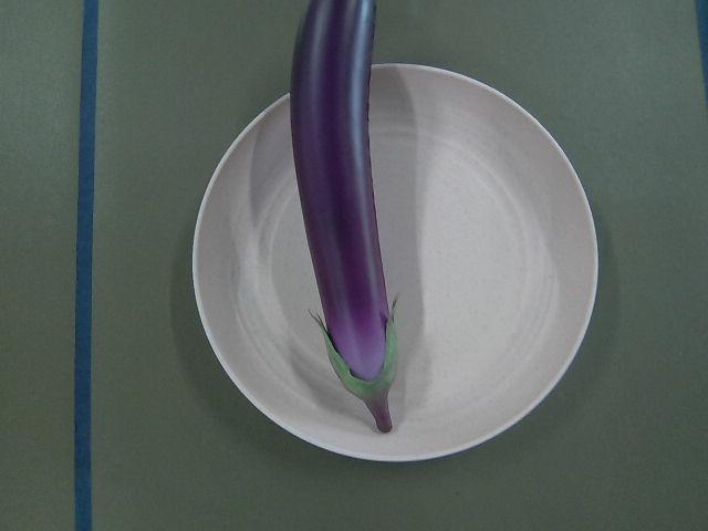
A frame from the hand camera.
1. What depth would a depth sensor at the camera report for the spot at x=691, y=297?
Maybe 31.5 cm.
2. At what distance from the camera does the spot at x=142, y=340 appear?
Depth: 31.4 cm.
3. How far is the spot at x=335, y=426 from where the picture was taken?
It's about 29.0 cm away.
